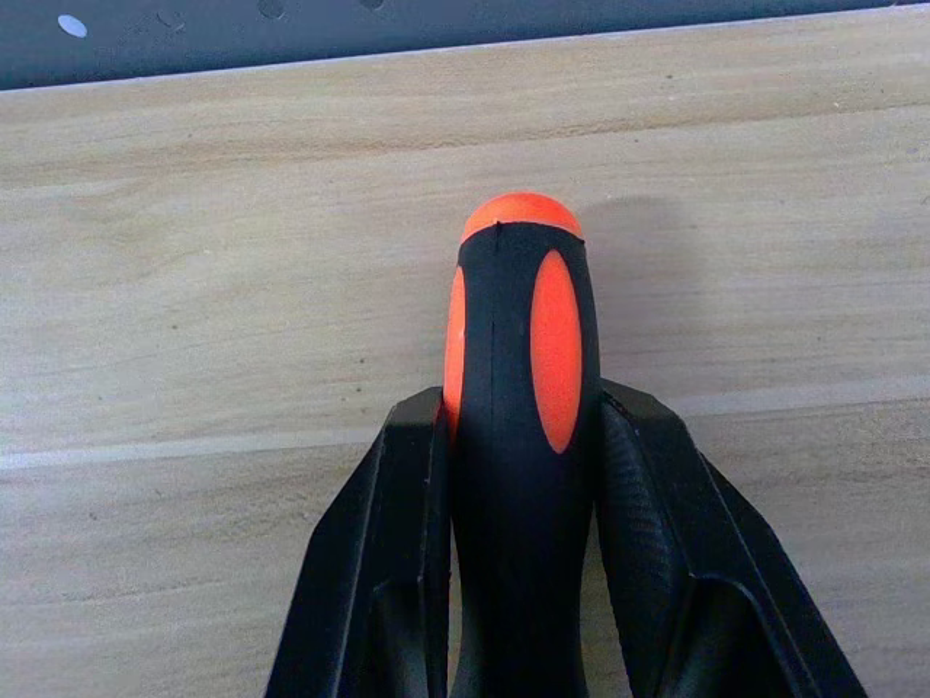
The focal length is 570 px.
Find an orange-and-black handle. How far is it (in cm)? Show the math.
Pixel: (520, 391)
Opposite edges: (454, 445), (595, 445)
Size in pixels = 595 − 454 = 141 px
Physical size ≈ 2.1 cm
Depth = focal length × physical size / size in pixels = 570 × 2.1 / 141 = 8.5 cm
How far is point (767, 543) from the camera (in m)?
0.063
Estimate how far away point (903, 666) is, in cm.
8.8
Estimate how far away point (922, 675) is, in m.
0.087
